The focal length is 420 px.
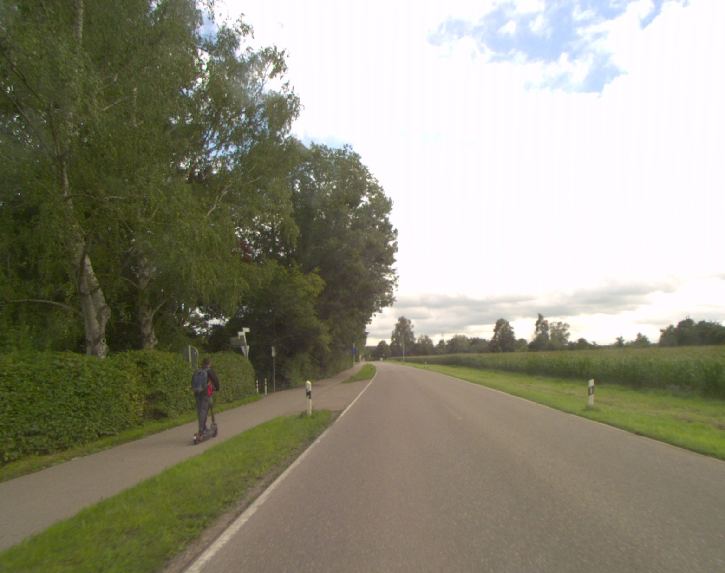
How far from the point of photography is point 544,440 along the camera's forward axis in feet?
24.6

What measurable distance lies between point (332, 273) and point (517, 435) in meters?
34.7

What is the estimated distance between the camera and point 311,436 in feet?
29.4

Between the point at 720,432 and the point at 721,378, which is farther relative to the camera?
the point at 721,378

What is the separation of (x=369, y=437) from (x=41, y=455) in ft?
22.5

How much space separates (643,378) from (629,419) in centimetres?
1122

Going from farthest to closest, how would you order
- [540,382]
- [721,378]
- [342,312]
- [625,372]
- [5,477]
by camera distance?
[342,312]
[540,382]
[625,372]
[721,378]
[5,477]

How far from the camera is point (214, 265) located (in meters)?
16.0

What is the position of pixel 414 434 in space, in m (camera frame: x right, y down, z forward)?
(1.13, 3.14, 8.62)

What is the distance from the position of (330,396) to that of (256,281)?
6.33m

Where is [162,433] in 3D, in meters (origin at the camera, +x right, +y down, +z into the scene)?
(-5.85, 4.29, 12.30)

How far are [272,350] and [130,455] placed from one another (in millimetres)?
20171

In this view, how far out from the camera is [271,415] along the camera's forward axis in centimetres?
1506

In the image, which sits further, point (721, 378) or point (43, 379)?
point (721, 378)

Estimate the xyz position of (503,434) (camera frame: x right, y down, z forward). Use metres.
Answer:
(2.94, 3.03, 8.18)

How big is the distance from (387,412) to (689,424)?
7963 mm

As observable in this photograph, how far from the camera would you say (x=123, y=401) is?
11462 mm

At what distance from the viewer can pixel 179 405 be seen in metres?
14.3

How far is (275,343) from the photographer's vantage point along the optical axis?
28.1 m

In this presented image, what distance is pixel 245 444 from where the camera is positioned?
9.03 metres

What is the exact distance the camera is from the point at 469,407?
1271 centimetres

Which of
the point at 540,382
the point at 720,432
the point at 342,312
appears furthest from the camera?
the point at 342,312

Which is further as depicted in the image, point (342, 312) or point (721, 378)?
point (342, 312)
